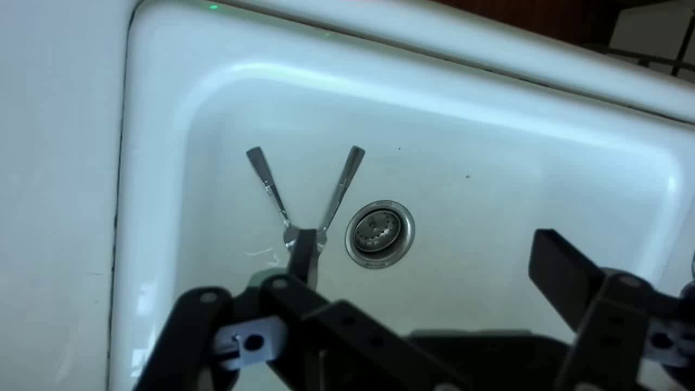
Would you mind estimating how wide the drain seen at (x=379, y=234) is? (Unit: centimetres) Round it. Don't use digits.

Eleven centimetres

